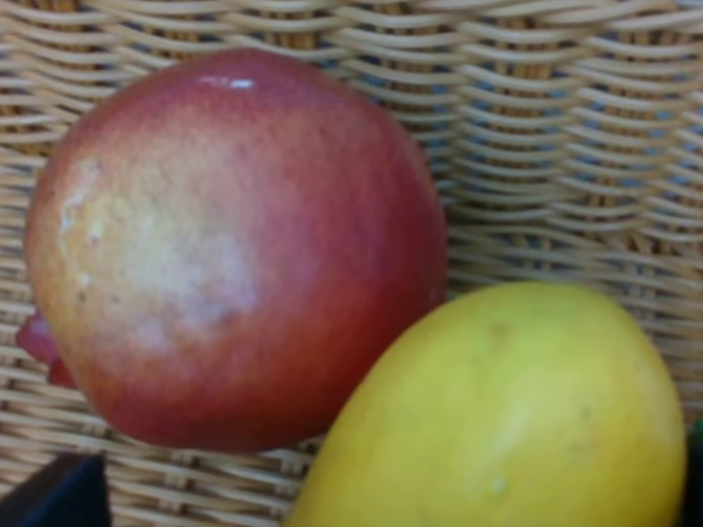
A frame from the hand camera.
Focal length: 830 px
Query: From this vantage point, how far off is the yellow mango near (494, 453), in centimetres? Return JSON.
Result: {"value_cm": 10.4}
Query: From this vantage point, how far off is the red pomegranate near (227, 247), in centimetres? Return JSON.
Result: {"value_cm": 13.3}
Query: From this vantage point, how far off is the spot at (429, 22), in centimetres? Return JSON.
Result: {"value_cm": 15.6}
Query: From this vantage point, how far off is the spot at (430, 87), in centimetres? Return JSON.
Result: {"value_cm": 16.9}
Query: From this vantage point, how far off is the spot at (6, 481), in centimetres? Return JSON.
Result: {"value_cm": 10.7}
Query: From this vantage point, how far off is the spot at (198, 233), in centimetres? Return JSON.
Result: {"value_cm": 13.4}
